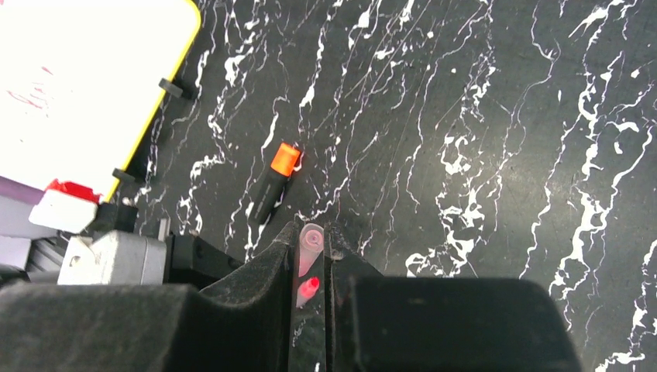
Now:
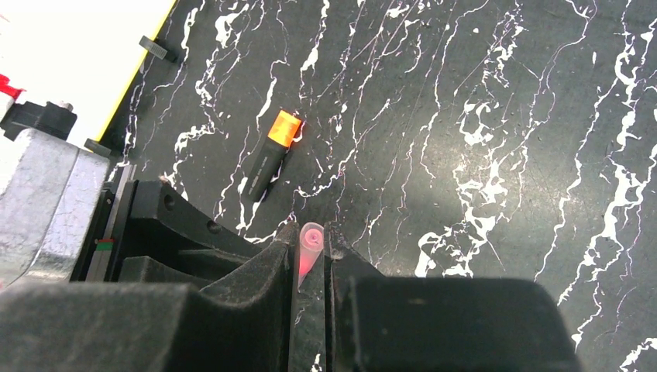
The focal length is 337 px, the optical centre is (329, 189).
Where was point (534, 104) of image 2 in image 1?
[507, 137]
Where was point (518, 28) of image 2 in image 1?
[491, 68]
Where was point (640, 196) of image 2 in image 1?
[604, 221]
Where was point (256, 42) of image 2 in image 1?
[260, 81]
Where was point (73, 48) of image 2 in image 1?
[103, 92]
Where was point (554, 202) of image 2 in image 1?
[526, 227]
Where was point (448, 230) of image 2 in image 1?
[432, 251]
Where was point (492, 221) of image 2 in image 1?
[471, 243]
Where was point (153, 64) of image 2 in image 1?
[170, 101]
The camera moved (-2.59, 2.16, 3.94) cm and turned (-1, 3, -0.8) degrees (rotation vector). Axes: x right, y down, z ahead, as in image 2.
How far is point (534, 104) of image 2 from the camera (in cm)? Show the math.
Same point in image 1: (507, 137)
Lens distortion: small
Corrected for the turn = (507, 137) rotated by (1, -3, 0.8) degrees = (486, 135)
Disparity in x = 486 − 534 = -48 px
Pixels from centre = 486 − 329 = 157 px
Depth = (focal length × move right − pixels from centre × move ahead) / disparity = (337 × (-2.59) − 157 × 3.94) / (-48) = (-872.83 − 618.58) / (-48) = -1491.41 / (-48) = 31.1 cm
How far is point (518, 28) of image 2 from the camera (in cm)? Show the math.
Same point in image 1: (491, 68)
Lens distortion: small
Corrected for the turn = (491, 68) rotated by (1, -3, 0.8) degrees = (472, 66)
Disparity in x = 472 − 518 = -46 px
Pixels from centre = 472 − 329 = 143 px
Depth = (focal length × move right − pixels from centre × move ahead) / disparity = (337 × (-2.59) − 143 × 3.94) / (-46) = (-872.83 − 563.42) / (-46) = -1436.25 / (-46) = 31.2 cm
